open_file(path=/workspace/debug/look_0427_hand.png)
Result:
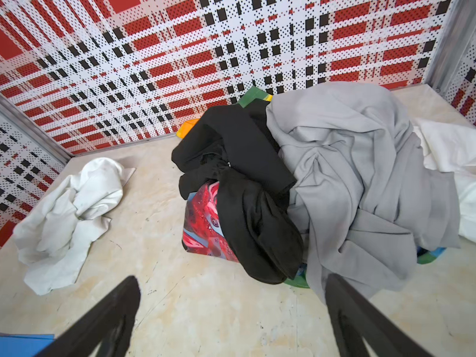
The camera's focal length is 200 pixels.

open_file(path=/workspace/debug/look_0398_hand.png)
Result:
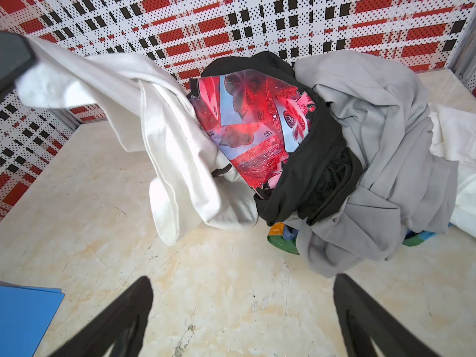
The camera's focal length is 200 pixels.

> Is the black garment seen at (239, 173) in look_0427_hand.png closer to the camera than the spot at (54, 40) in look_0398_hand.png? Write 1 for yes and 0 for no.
1
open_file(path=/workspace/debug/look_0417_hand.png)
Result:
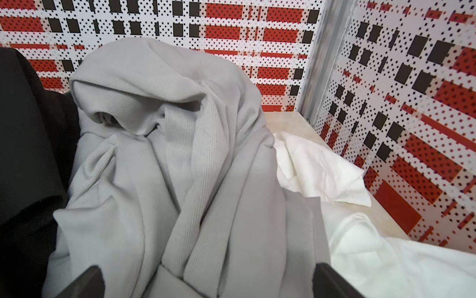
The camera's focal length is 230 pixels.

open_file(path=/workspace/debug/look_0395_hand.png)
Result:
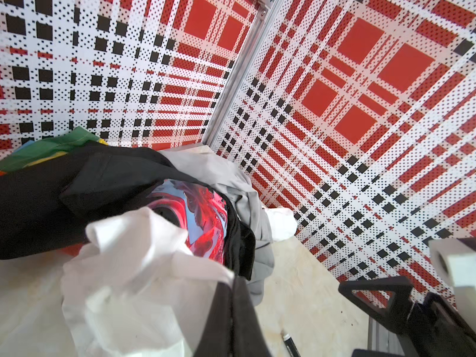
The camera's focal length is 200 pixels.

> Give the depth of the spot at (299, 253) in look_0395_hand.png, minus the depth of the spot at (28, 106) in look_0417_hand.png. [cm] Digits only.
43.7
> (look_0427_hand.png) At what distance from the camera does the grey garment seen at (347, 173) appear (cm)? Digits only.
25.5
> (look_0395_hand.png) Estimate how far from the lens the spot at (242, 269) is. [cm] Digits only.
35.3
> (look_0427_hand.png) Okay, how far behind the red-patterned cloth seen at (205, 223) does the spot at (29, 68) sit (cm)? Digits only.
23.3
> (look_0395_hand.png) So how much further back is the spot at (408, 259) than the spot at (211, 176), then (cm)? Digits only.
17.9
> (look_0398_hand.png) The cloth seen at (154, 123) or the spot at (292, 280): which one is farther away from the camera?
spot at (292, 280)
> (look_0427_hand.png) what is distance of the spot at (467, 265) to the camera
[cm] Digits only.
26.0
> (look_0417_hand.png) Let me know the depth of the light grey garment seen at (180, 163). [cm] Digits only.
13.2
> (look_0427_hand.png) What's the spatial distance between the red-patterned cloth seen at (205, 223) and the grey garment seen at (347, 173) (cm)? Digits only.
20.7
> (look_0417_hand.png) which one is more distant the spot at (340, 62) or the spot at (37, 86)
spot at (340, 62)
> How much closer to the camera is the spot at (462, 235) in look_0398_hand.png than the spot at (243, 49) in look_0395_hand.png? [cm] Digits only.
35.2
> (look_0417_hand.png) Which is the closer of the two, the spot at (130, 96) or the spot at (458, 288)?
spot at (130, 96)
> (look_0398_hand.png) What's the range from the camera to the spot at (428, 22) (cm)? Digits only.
40.2
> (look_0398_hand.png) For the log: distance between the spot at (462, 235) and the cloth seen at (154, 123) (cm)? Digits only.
40.2
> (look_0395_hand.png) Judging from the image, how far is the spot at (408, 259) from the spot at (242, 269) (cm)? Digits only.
47.9
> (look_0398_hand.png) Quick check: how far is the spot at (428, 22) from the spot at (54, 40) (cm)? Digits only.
92.9
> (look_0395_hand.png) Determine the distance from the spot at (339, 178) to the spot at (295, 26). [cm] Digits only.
40.9
